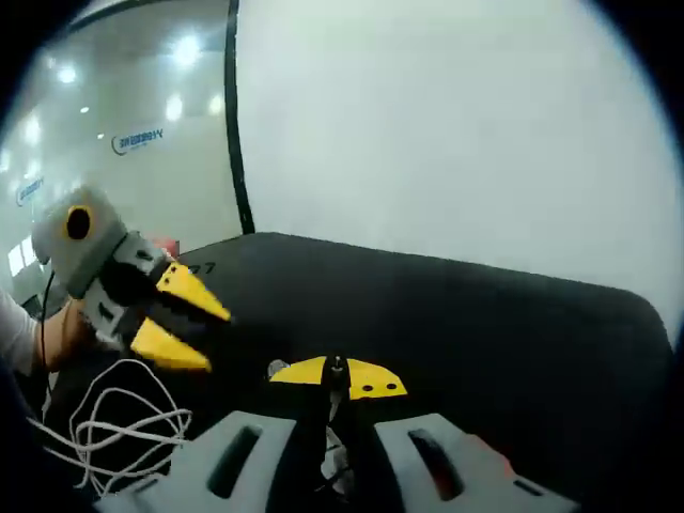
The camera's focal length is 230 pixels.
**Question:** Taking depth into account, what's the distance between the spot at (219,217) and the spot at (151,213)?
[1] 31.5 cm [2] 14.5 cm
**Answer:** [1] 31.5 cm

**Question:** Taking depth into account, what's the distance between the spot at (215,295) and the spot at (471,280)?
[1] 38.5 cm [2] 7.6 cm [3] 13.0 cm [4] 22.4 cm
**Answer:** [1] 38.5 cm

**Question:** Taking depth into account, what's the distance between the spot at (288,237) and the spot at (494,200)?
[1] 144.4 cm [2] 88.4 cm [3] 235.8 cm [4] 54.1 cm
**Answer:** [4] 54.1 cm

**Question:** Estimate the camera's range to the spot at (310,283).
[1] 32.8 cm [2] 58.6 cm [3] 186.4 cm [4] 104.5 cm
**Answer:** [1] 32.8 cm

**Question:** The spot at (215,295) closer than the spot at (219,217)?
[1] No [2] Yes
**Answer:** [2] Yes

